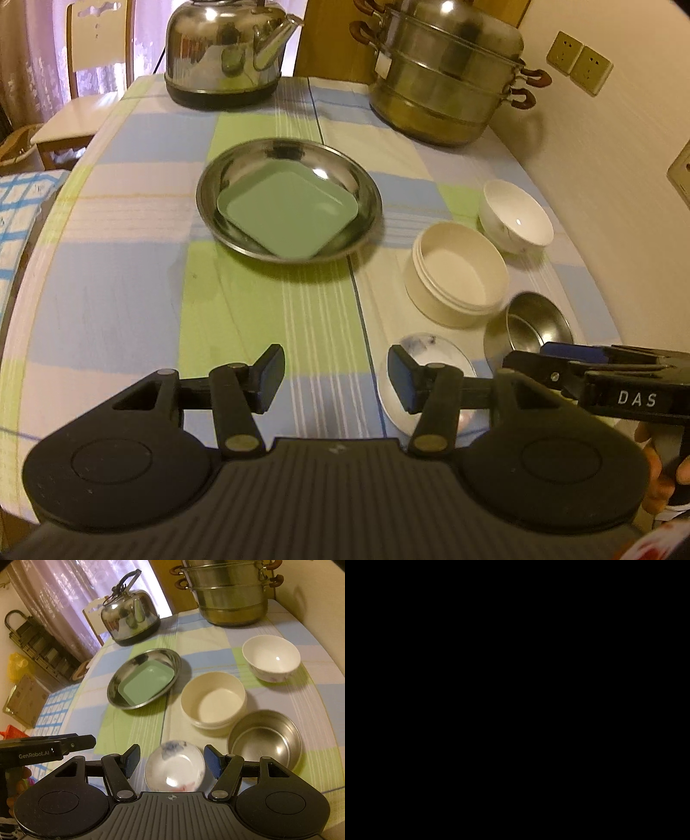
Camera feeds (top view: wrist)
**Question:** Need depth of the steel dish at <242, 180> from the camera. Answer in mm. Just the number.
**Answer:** 376

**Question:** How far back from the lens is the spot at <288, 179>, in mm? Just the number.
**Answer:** 405

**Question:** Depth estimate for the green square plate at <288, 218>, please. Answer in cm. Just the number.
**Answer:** 36.8

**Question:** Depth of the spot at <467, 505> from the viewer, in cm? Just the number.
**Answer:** 4.1

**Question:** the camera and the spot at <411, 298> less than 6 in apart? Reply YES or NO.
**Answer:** NO

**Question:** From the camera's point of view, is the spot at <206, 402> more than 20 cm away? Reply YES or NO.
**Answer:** NO

